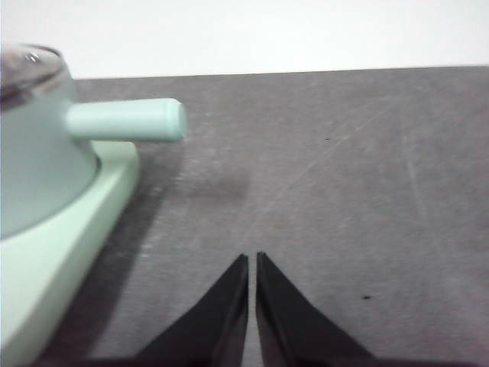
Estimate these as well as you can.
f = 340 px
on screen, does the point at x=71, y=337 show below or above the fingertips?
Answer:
below
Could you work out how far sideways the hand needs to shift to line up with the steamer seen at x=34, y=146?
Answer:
left by 14.2 centimeters
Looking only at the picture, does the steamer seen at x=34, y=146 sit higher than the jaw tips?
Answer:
yes
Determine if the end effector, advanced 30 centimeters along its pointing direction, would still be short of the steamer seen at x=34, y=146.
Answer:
no
